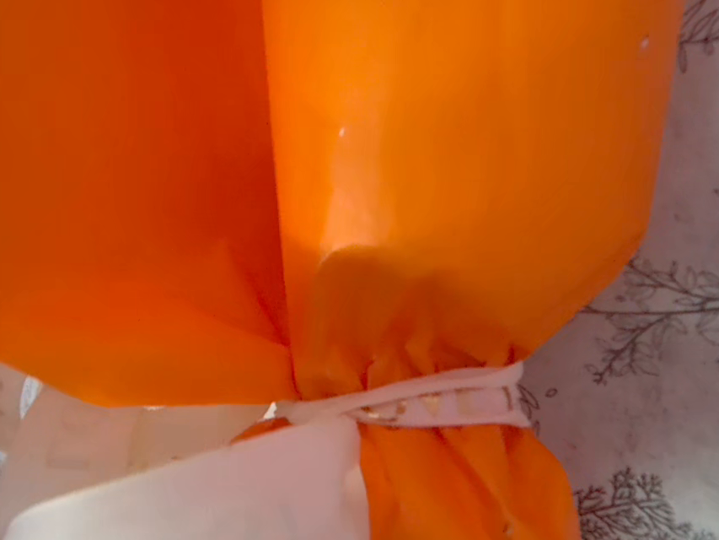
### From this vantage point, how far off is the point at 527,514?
Approximately 4.2 inches.

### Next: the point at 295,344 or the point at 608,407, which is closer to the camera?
The nearer one is the point at 295,344.

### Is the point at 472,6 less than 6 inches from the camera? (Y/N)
Y

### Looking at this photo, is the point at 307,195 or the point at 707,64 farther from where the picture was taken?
The point at 707,64 is deeper.

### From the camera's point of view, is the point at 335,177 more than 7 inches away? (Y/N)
N

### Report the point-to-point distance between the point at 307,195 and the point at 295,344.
The distance is about 1.3 inches.

